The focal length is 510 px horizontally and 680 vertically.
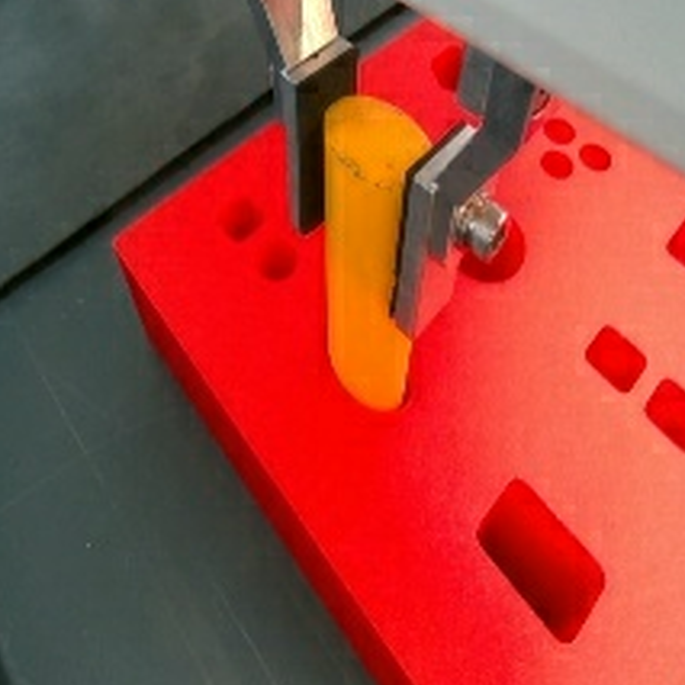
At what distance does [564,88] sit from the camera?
66 millimetres

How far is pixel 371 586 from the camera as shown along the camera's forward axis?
156 mm

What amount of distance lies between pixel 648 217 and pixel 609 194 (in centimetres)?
1.8

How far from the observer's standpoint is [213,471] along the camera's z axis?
0.740 ft

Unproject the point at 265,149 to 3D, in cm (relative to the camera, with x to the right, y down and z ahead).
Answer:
(-3.8, -7.1, 24.7)

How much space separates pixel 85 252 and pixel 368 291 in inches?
8.36

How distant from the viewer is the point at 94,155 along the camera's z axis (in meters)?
0.291

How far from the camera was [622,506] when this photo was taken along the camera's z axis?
0.548 feet

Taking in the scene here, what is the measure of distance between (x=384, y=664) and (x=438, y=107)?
194 mm

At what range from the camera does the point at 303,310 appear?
0.667ft

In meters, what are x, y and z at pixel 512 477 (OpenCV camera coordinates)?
(0.058, 0.035, 0.172)

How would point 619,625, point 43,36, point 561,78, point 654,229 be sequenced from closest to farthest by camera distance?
point 561,78, point 619,625, point 654,229, point 43,36

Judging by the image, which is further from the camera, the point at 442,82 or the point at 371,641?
the point at 442,82

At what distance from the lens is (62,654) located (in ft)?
0.627

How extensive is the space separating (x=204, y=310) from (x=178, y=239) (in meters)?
0.033

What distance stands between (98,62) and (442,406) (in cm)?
24.6

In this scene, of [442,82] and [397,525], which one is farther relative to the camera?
[442,82]

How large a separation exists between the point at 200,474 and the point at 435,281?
0.472 ft

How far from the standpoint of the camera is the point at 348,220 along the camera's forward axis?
13.2 cm

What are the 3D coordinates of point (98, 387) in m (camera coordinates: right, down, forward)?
(-0.120, 0.017, 0.245)

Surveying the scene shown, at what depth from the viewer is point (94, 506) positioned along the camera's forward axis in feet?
0.714

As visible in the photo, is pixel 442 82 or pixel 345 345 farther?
pixel 442 82

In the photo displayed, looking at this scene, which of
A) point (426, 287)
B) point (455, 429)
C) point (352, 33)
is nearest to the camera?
point (426, 287)
